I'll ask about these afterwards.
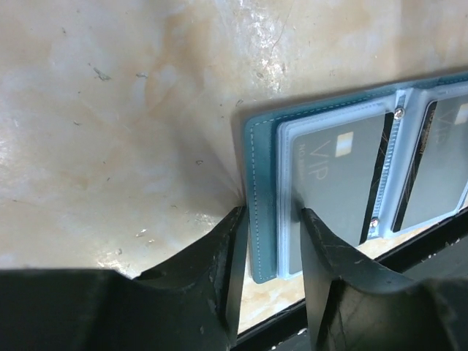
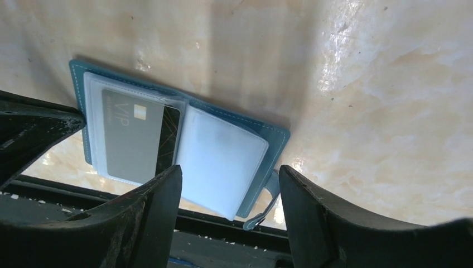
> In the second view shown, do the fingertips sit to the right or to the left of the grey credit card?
right
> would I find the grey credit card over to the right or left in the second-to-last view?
right
